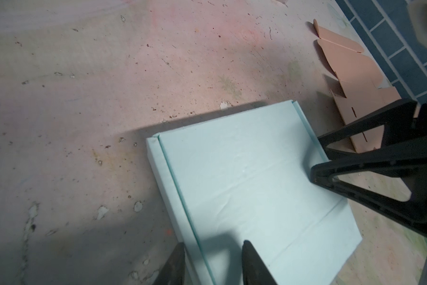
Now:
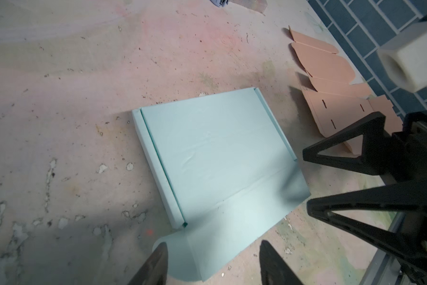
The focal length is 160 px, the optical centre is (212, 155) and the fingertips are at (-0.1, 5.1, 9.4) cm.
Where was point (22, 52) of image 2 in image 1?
out of view
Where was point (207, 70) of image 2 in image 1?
[228, 73]
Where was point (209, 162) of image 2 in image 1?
[247, 208]
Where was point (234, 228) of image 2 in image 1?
out of view
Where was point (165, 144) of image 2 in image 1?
[192, 188]
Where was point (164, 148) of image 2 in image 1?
[192, 194]
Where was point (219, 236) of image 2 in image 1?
out of view
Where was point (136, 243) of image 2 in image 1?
out of view
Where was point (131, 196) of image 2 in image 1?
[141, 249]
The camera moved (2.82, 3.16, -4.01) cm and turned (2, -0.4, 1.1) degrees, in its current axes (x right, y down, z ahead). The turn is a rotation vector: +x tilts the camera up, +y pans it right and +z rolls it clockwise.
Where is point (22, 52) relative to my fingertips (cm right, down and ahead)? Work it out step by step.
Match in image 1: out of view, so can't triangulate
Estimated depth ≈ 16.4 cm
Right of the camera ≈ -19.4 cm
Down from the camera ≈ -9.9 cm
Offset = (right, down, depth) - fingertips = (-19.4, -9.9, 16.4) - (-0.1, 5.1, 9.4) = (-19.3, -15.0, 7.0) cm
Between the fingers? no
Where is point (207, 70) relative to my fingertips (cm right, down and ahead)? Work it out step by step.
Match in image 1: (228, 73)
Lens distortion: small
Without the rotation = (228, 73) rotated by (-2, 0.4, -1.1) degrees = (227, 80)
Disparity in x = 227 - 207 = 20 px
Pixels from centre = 227 - 212 = 15 px
Depth = (focal length · move right - pixels from centre · move ahead) / disparity = (160 · 2.82 - 15 · (-4.01)) / 20 = (451.2 - (-60.15)) / 20 = 511.35 / 20 = 25.6 cm
Right of the camera ≈ -0.9 cm
Down from the camera ≈ -12.7 cm
Offset = (right, down, depth) - fingertips = (-0.9, -12.7, 25.6) - (-0.1, 5.1, 9.4) = (-0.8, -17.8, 16.2) cm
Between the fingers? no
